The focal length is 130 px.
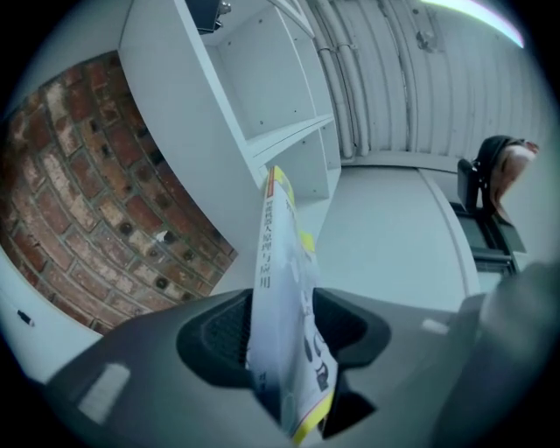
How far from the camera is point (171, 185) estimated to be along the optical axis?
0.959 feet

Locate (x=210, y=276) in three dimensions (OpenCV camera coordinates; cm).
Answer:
(-26.3, 19.1, 42.4)

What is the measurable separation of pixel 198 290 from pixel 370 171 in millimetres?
1677

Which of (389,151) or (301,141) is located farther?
(389,151)

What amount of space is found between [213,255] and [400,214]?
1077 millimetres

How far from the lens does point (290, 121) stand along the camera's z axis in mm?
353

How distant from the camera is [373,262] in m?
0.57

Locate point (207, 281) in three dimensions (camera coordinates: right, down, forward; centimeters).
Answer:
(-27.0, 20.5, 41.4)

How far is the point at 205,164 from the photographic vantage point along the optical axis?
182mm

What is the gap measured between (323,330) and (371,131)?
1777 millimetres

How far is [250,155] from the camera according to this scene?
0.15 m

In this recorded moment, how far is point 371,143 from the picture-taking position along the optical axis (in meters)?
1.22

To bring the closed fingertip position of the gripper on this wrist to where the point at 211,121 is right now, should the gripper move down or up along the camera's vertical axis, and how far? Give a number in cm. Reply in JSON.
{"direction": "up", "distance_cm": 17.3}

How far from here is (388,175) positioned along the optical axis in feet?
3.53

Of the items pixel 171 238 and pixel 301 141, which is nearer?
pixel 171 238

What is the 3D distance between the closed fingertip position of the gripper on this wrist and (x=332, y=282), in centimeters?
56.6

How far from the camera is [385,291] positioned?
45.6cm

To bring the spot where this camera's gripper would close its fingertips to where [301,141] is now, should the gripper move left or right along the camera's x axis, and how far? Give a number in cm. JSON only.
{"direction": "right", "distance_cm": 5.1}

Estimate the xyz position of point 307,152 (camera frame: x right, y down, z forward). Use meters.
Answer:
(0.081, -0.241, 0.410)

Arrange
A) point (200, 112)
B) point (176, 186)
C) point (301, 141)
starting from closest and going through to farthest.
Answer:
point (200, 112) < point (176, 186) < point (301, 141)

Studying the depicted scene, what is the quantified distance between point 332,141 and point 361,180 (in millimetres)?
731

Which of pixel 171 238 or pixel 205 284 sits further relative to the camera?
pixel 205 284

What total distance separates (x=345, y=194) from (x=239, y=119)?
0.96 metres

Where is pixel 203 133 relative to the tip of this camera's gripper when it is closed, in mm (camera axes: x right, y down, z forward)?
(-112, -171, 26)

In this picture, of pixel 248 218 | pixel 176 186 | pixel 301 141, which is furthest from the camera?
pixel 301 141

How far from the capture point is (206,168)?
0.613 ft

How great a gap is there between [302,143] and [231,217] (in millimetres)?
330
